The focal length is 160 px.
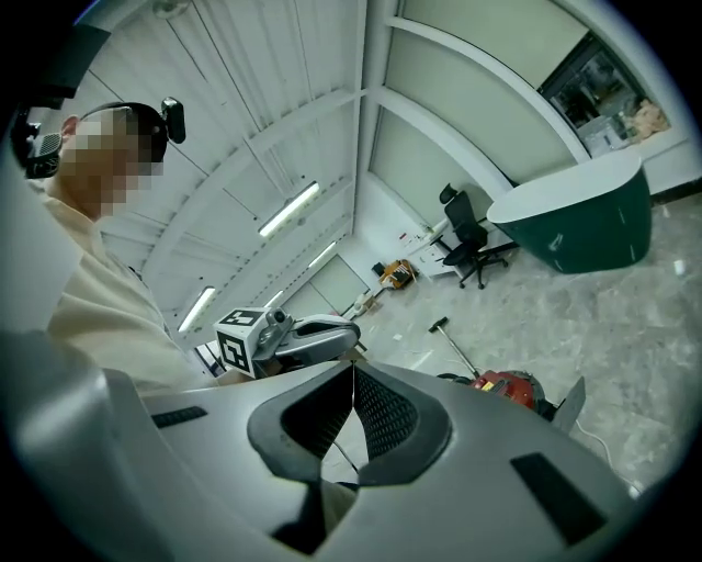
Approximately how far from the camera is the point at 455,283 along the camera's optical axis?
2228 millimetres

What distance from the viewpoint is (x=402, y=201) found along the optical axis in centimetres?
297.1

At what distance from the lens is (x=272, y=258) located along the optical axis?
371.9 cm

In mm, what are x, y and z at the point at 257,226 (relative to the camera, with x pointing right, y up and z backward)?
(-1583, 891, -2501)

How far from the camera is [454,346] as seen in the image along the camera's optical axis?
1229 mm

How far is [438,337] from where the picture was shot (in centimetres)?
159.4

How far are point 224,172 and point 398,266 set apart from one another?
414.2cm

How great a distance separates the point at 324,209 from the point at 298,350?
3.945m

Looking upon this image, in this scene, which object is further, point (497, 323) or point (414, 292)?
point (414, 292)

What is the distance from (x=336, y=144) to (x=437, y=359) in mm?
3208

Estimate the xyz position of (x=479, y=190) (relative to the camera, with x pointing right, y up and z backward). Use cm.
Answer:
(160.5, 111.5, -161.4)

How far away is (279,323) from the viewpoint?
0.228 m

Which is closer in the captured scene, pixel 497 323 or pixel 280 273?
pixel 497 323

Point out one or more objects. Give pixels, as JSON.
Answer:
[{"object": "vacuum cleaner", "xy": [507, 388]}]

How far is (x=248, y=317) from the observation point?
0.717 feet

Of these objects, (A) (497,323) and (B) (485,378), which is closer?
(B) (485,378)

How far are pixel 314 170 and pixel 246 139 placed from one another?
4.858 feet

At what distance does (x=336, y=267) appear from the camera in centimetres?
493.4
